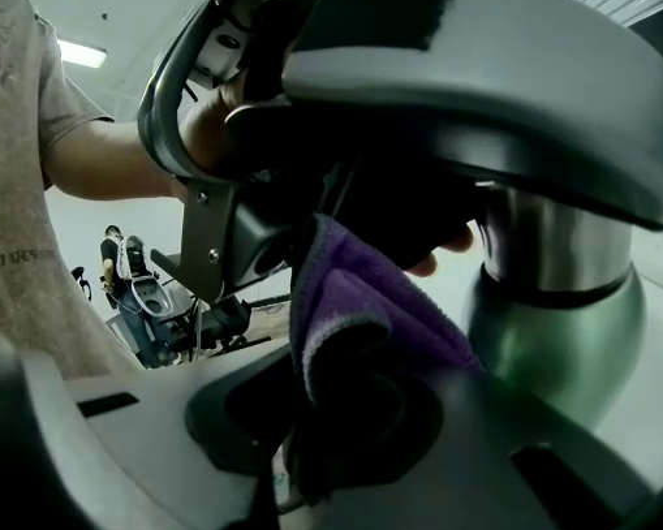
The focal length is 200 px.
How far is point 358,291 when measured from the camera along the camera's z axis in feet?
0.23

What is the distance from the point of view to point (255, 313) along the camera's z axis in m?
2.20

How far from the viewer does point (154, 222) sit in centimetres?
206.9

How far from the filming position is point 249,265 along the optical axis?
8.1 cm

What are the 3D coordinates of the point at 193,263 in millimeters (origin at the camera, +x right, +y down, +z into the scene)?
(-70, 1, 87)

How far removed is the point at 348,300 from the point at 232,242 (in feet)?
0.18

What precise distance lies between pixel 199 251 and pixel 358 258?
0.07 metres

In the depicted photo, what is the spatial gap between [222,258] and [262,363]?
48 mm

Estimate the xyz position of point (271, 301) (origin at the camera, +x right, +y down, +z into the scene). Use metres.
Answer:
(-0.702, 0.441, 2.267)

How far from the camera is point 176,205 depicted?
2.00m

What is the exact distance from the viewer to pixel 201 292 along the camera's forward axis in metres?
0.09

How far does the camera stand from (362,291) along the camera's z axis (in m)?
0.07

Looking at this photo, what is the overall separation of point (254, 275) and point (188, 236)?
4.0 centimetres

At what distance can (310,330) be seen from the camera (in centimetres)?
6.6

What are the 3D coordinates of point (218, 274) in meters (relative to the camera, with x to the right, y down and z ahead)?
(-0.052, 0.005, 0.083)

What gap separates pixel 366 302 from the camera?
6.7 centimetres
